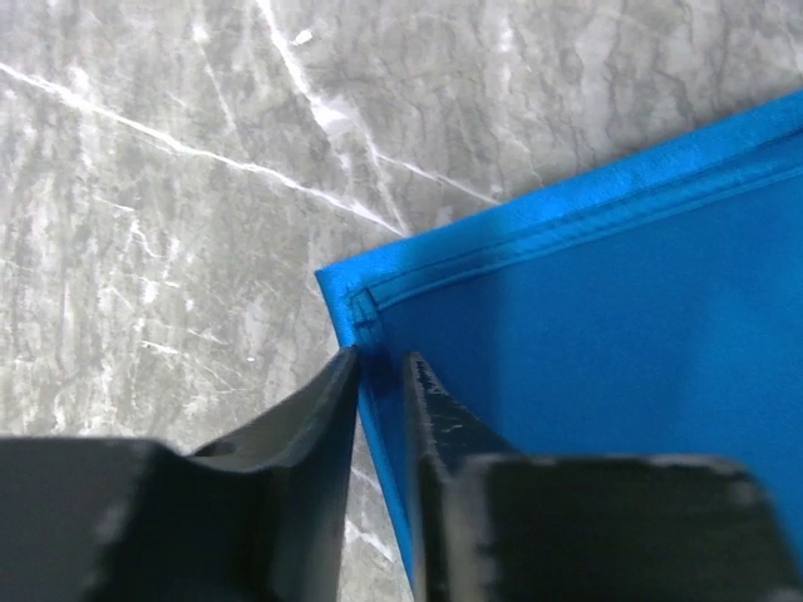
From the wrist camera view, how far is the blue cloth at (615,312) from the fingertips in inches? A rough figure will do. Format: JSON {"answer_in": 3}
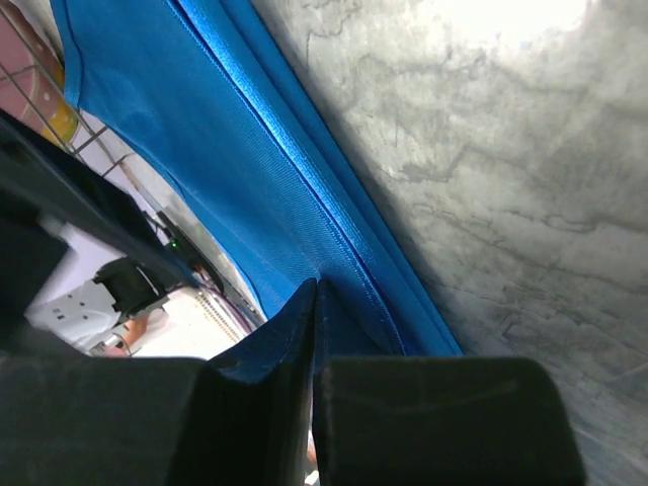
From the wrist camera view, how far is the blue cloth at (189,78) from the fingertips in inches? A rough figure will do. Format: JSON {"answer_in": 3}
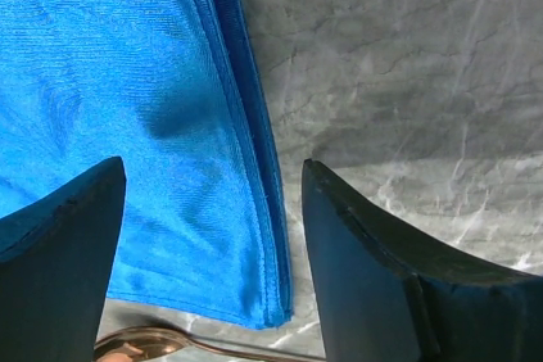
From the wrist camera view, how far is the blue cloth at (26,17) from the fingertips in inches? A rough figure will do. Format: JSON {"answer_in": 3}
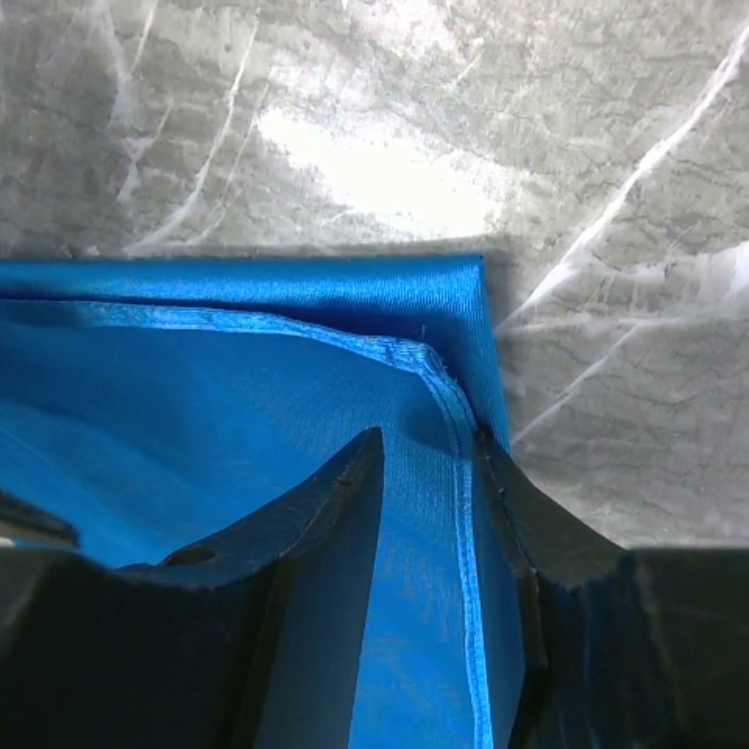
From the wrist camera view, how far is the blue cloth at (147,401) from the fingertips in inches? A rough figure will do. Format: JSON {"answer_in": 4}
